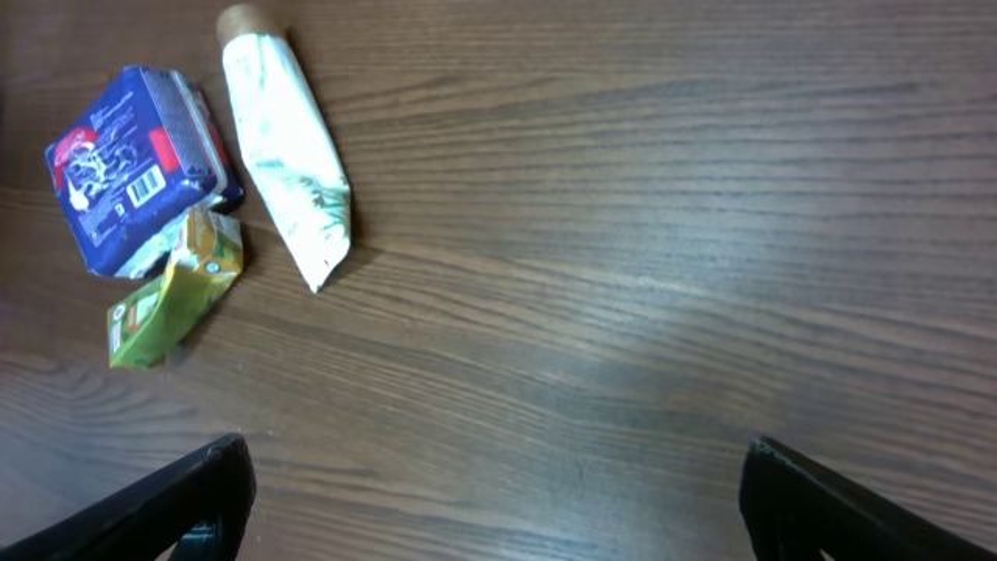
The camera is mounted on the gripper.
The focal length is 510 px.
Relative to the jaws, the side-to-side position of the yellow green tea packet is 0.255 meters left.
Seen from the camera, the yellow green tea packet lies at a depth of 0.369 meters.
